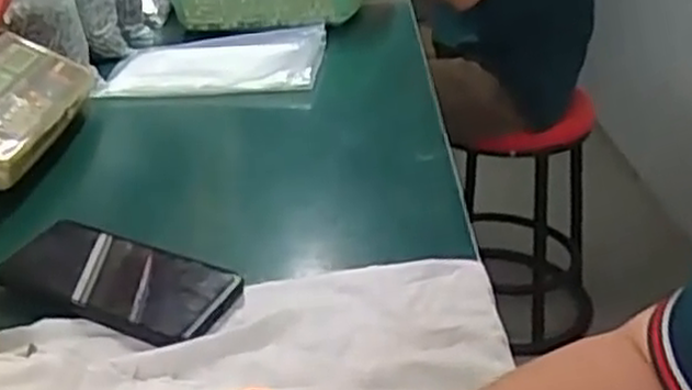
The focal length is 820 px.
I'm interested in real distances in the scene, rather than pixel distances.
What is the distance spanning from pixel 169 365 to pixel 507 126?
1.131m

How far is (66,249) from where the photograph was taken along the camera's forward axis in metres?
0.580

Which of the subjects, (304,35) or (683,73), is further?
(683,73)

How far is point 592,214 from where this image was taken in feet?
5.712

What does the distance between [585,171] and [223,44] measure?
904 millimetres

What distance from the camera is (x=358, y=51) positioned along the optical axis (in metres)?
1.053

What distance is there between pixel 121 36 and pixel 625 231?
115.2cm

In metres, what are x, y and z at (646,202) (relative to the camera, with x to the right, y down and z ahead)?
(0.587, 0.011, 1.784)

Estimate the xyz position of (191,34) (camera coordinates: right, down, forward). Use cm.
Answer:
(-20.8, -21.6, 108.7)

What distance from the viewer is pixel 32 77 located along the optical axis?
78.5 centimetres

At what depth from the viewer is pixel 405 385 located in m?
0.453

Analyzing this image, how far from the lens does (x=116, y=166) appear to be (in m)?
0.866

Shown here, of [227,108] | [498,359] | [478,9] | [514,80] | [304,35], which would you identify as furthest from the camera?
[514,80]

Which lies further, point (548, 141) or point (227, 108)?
point (548, 141)

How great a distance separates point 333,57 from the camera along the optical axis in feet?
3.336

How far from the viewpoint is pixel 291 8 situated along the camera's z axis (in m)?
1.062

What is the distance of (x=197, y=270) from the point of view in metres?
0.540

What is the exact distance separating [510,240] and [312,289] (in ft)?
4.566

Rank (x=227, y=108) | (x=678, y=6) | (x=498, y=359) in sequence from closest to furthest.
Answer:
(x=498, y=359) < (x=227, y=108) < (x=678, y=6)

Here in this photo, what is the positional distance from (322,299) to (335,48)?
0.574m

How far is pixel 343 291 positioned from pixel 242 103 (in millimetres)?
400

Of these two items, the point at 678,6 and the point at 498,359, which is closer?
the point at 498,359

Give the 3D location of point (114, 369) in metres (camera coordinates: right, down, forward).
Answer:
(-0.129, 0.098, 0.451)
